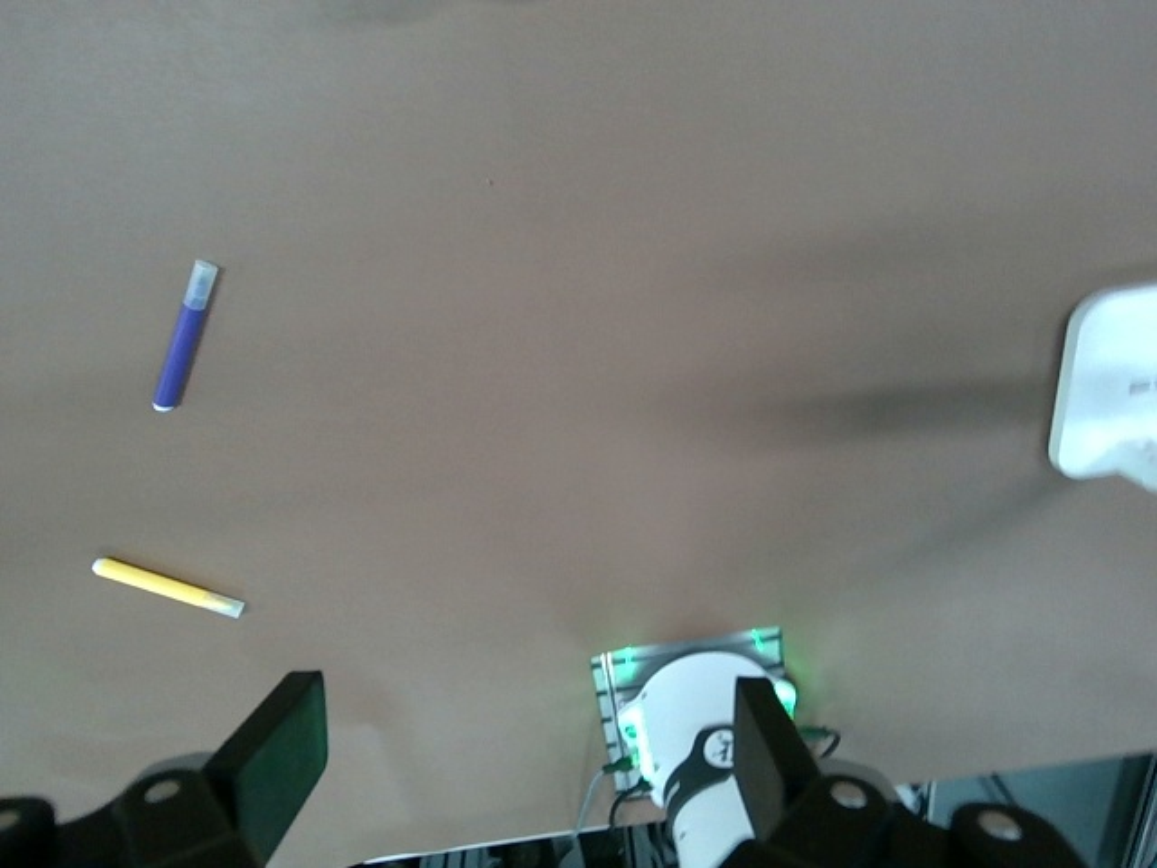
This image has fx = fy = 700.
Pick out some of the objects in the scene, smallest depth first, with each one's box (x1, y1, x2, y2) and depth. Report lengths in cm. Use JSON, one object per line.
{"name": "blue marker", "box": [154, 260, 219, 412], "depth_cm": 54.1}
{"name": "white plastic device", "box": [1049, 284, 1157, 492], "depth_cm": 59.8}
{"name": "yellow marker", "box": [92, 557, 244, 618], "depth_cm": 63.3}

